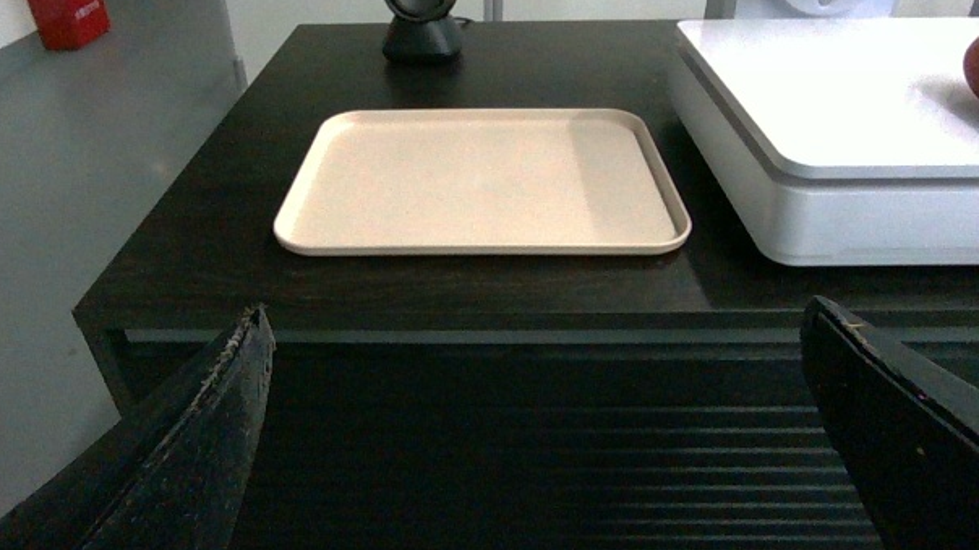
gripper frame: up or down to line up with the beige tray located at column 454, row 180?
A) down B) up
A
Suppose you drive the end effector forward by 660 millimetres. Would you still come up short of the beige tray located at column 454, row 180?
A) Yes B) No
B
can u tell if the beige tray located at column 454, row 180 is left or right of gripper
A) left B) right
A
